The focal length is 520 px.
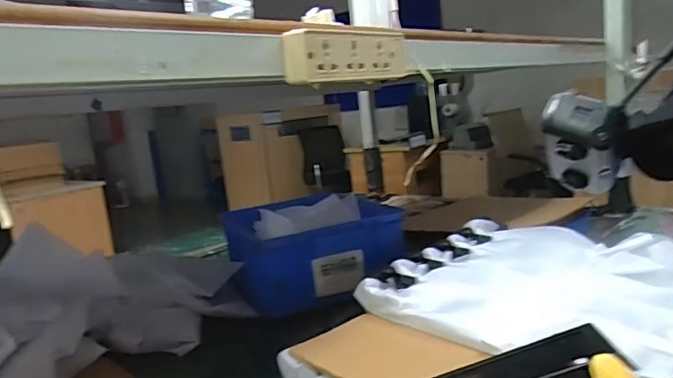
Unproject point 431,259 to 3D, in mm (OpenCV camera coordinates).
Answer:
(160, 118, 867)

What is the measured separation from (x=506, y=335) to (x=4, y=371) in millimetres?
647

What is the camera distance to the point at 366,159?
194.3cm

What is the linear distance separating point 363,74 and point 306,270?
18.36 inches

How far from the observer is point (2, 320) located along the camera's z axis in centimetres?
73.2

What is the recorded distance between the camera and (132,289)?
898 millimetres

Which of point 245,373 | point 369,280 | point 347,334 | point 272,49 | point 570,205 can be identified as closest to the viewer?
point 272,49

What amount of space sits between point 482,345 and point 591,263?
0.290 m

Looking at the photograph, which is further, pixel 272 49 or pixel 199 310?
pixel 199 310

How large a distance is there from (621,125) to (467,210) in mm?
1267

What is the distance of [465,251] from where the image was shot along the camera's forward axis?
36.06 inches

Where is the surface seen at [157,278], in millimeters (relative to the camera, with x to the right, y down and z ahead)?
(-325, 164, 938)

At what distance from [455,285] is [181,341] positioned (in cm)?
44.6

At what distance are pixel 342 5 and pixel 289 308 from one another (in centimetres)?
77.4

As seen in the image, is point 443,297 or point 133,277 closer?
point 443,297

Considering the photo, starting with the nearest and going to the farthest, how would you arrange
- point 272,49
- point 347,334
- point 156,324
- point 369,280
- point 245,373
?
1. point 272,49
2. point 347,334
3. point 369,280
4. point 156,324
5. point 245,373

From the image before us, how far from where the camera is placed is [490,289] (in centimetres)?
73.2

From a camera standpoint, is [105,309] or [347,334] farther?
[105,309]

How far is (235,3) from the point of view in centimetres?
52.9

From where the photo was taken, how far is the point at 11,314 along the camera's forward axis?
0.749m

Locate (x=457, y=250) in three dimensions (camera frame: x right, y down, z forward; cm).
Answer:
(21.5, 10.9, 92.0)

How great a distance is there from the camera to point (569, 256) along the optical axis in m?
0.852

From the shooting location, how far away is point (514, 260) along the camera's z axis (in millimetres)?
854
